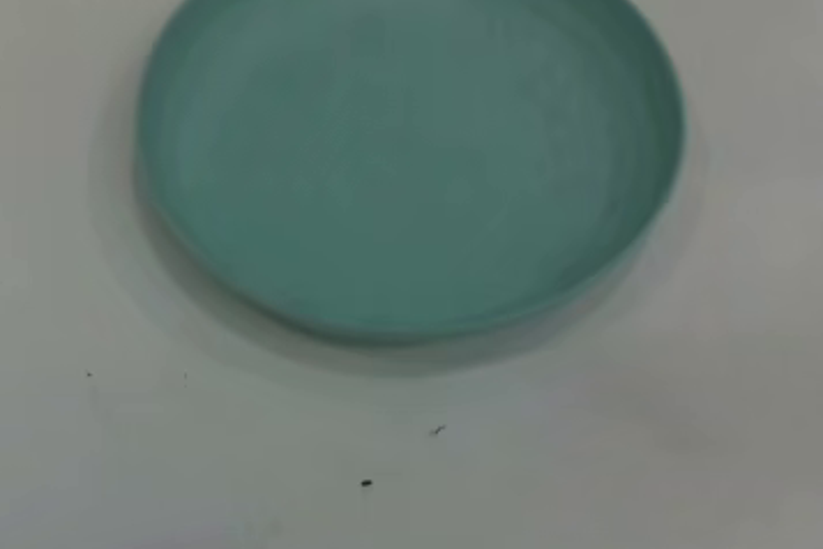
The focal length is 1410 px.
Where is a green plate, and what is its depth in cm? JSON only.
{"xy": [413, 121], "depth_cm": 53.4}
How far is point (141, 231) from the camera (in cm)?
51.8
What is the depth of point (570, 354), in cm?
49.2
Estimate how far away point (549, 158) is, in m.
0.53
